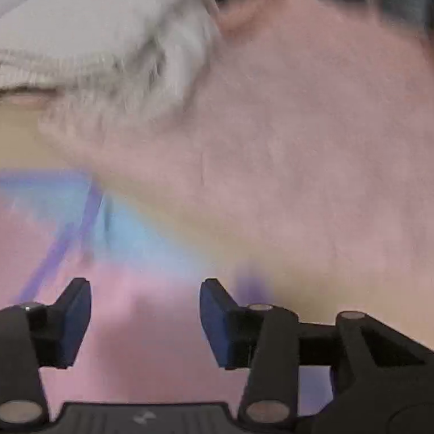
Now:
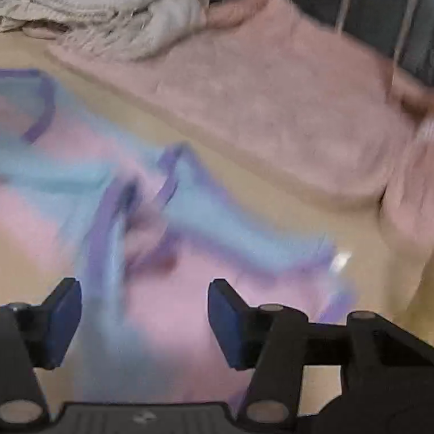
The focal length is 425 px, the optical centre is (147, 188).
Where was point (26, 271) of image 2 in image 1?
out of view
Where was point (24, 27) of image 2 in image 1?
[0, 96]
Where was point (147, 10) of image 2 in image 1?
[154, 45]
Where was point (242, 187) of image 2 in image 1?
hidden
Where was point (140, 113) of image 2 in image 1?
[197, 232]
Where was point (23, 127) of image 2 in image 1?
hidden
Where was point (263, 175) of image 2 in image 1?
[382, 302]
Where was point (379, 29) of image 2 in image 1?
out of view
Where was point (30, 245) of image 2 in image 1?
out of view
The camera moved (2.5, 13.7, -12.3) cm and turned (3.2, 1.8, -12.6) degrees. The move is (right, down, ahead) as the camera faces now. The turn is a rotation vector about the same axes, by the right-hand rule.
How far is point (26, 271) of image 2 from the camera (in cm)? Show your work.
Match in image 1: out of view, so can't triangulate
Depth ≈ 23.8 cm
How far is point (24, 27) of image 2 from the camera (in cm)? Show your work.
Match in image 1: (0, 96)
Lens distortion: too large to triangulate
Depth ≈ 66.0 cm
